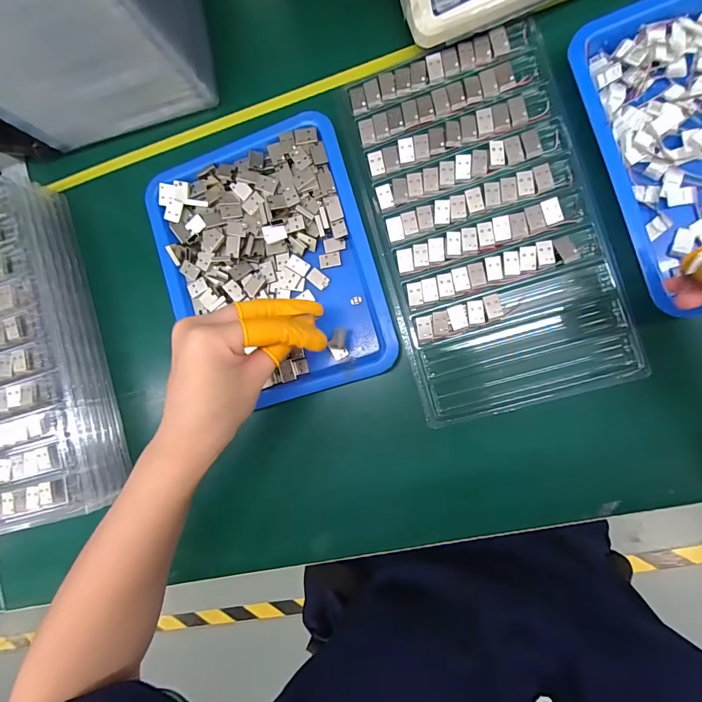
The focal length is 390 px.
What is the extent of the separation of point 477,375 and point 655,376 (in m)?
0.149

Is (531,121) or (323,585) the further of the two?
(323,585)

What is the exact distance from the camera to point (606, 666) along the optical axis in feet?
0.682

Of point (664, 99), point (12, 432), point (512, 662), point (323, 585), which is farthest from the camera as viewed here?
point (323, 585)

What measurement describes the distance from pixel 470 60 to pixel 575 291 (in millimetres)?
199

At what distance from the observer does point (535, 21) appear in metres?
0.299

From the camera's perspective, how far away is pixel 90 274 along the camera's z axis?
0.375 meters

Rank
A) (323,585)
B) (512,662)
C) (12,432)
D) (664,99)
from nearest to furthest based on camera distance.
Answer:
(512,662) → (664,99) → (12,432) → (323,585)

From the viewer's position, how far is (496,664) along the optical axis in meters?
0.210

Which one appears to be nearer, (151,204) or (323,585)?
(151,204)

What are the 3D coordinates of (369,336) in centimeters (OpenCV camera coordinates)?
(1.6, -1.2, 32.5)

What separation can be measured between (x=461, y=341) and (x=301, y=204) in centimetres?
17.2

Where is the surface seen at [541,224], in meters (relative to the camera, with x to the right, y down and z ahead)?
(0.144, -0.096, 0.293)

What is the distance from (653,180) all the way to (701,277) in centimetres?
13.1

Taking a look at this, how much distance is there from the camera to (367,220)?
32.9 cm

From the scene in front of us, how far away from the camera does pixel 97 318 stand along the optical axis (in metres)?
0.373

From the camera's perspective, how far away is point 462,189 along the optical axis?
306 millimetres

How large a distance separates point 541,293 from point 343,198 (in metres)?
0.171

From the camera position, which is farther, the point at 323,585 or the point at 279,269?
the point at 323,585

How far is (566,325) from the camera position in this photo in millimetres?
298

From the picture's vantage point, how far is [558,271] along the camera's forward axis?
295mm

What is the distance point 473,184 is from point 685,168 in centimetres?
14.5

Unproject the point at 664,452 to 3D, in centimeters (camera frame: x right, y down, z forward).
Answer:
(24.3, 7.9, 30.1)
